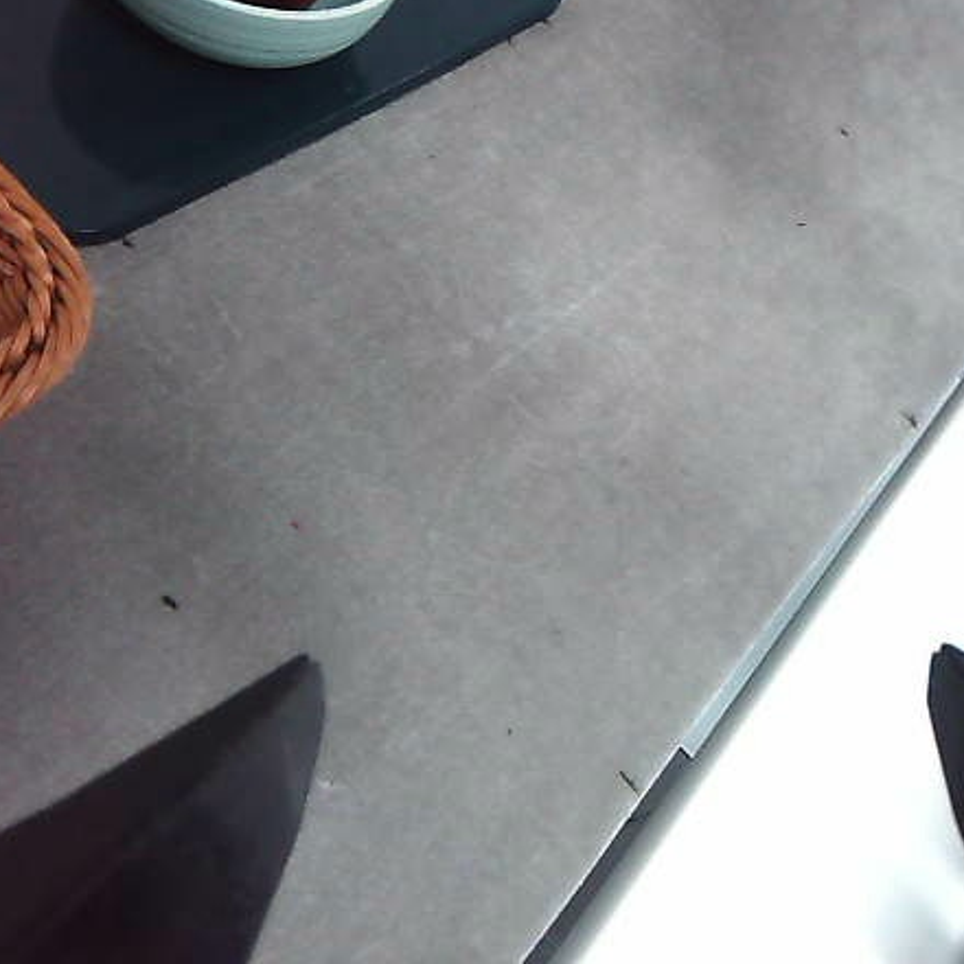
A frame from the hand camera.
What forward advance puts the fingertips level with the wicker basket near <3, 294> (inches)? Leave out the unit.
6.0
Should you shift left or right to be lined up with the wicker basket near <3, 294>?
left
